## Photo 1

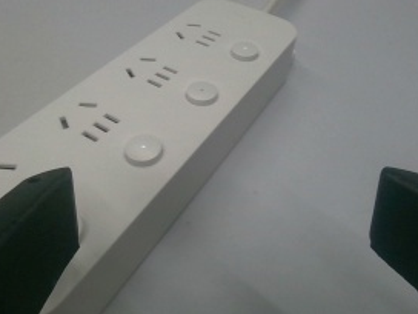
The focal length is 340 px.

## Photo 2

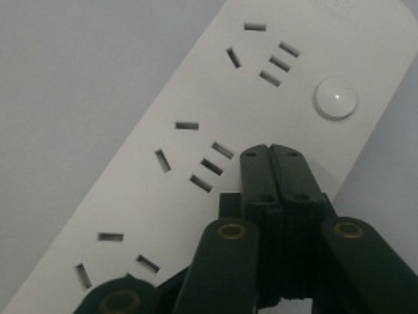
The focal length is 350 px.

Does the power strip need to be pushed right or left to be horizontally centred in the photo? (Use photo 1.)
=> right
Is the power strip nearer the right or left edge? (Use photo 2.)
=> right
